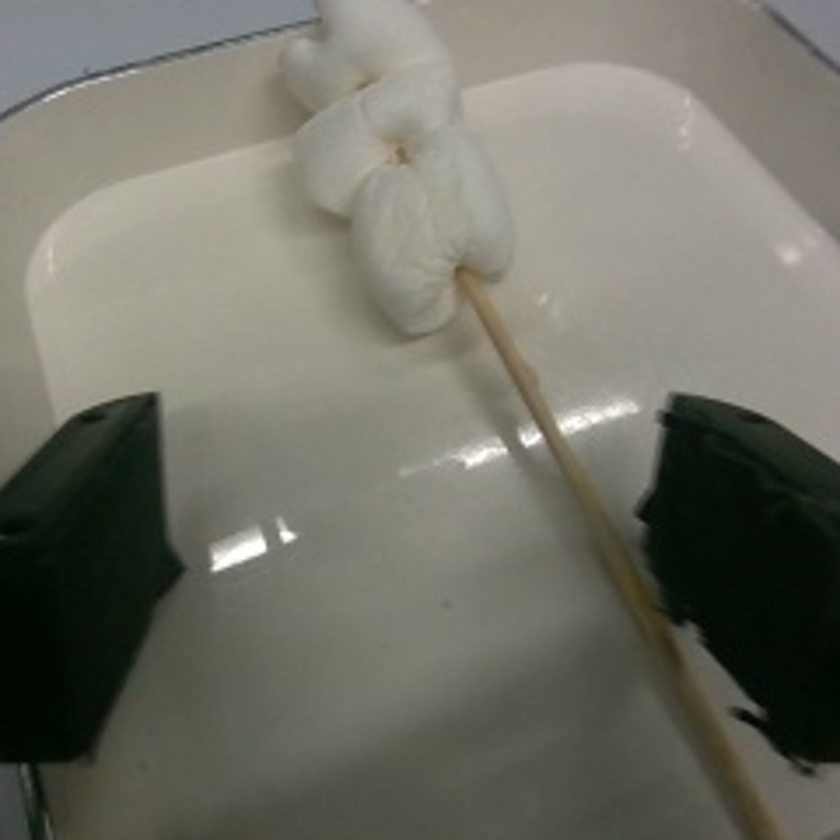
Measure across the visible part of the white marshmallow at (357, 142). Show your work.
Actual size ≈ 3.0 cm
Endpoints: (305, 187), (443, 68)
Size in the image = √((443 - 305)² + (187 - 68)²) = 182 px
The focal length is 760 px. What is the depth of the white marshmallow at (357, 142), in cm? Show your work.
Distance = focal length × actual size / size in the image = 760 × 3.0 / 182 = 12.5 cm
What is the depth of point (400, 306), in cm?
11.9
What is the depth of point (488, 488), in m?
0.112
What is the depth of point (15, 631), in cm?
6.4
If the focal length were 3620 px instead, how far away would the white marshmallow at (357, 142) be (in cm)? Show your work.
Distance = focal length × actual size / size in the image = 3620 × 3.0 / 182 = 59.7 cm
